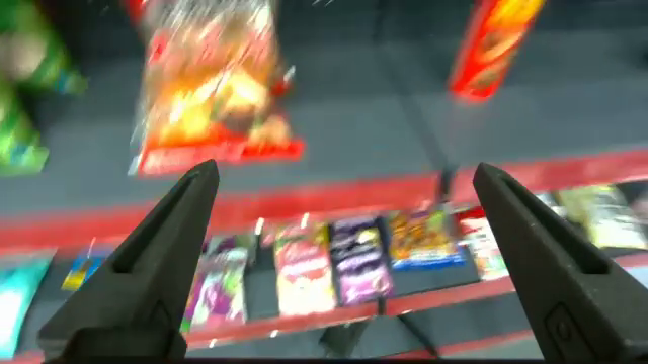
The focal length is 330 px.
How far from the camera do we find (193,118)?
35.2cm

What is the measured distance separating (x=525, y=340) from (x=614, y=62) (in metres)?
0.982

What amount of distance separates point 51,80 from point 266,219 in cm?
37.0

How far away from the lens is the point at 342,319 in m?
0.702

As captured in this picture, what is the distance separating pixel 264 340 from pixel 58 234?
0.784 m

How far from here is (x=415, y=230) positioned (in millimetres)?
767

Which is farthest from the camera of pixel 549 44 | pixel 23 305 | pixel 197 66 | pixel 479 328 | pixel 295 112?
pixel 479 328

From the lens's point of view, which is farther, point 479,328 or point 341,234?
point 479,328

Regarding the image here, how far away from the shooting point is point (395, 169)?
0.373 meters

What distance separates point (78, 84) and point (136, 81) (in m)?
0.075

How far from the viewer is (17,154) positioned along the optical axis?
0.370 metres

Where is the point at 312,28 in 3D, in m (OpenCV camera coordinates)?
(-0.018, -0.258, 0.524)

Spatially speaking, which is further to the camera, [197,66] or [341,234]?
[341,234]

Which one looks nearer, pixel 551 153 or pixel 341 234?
pixel 551 153

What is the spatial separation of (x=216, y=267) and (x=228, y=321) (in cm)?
11.3

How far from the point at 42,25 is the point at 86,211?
0.298 meters

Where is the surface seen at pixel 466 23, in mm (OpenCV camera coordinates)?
(243, -285, 560)

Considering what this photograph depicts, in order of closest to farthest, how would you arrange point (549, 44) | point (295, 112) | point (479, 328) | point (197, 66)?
point (197, 66) < point (295, 112) < point (549, 44) < point (479, 328)

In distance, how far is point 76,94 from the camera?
45.7 cm

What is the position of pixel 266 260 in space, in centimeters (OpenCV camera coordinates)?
(-12.9, 15.8, 74.8)

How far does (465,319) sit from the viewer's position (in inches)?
42.49

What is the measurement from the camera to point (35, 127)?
41.4 centimetres

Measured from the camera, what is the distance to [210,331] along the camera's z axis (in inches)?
26.20
